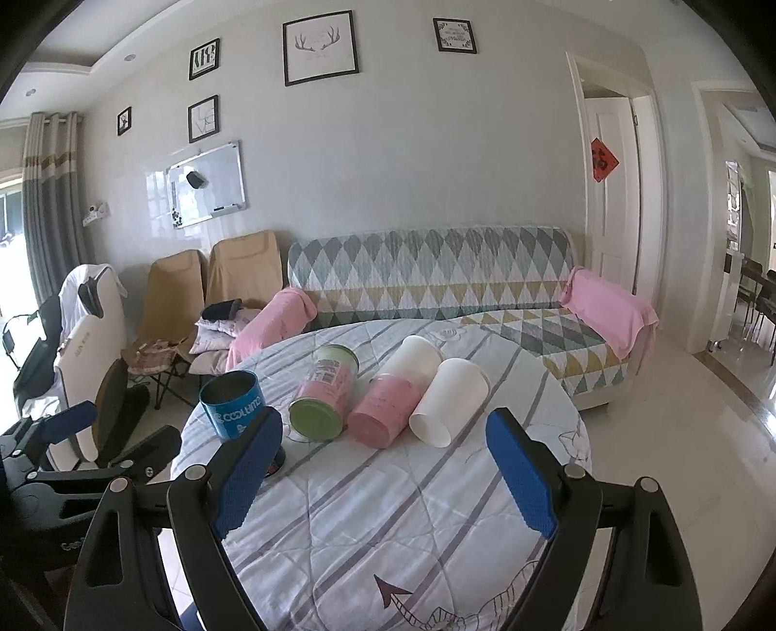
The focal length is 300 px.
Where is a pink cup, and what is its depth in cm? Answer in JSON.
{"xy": [378, 419], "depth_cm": 29.7}
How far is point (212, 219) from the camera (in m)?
1.523
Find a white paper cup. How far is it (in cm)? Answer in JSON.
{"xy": [459, 389], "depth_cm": 31.2}
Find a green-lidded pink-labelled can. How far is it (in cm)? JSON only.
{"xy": [316, 412], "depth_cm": 31.4}
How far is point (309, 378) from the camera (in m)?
0.348
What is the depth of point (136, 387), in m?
1.484
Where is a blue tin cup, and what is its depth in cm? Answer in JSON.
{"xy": [233, 415], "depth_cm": 24.3}
